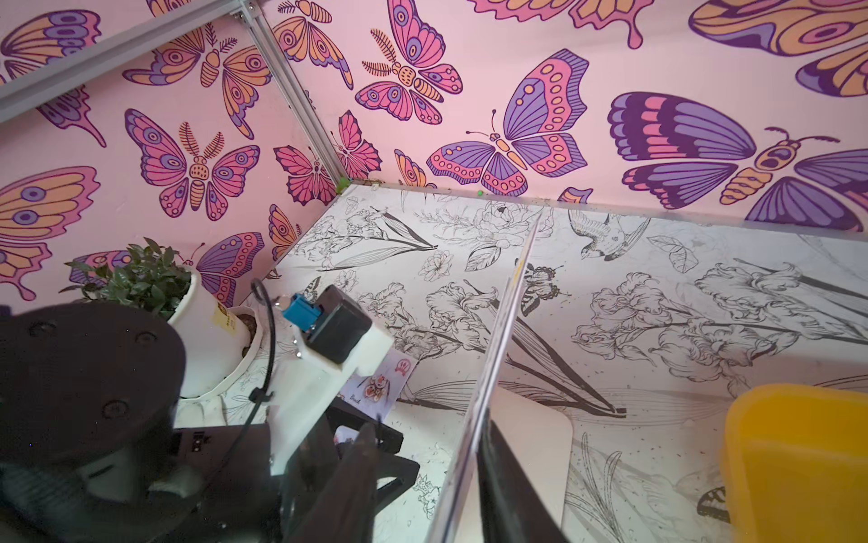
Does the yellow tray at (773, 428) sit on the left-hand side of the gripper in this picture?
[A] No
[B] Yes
[A] No
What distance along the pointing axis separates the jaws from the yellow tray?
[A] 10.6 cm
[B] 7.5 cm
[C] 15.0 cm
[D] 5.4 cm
[A] 10.6 cm
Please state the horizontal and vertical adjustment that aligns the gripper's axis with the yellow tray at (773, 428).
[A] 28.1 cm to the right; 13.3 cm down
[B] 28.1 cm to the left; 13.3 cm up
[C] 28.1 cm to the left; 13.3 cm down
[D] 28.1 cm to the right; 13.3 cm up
[A] 28.1 cm to the right; 13.3 cm down
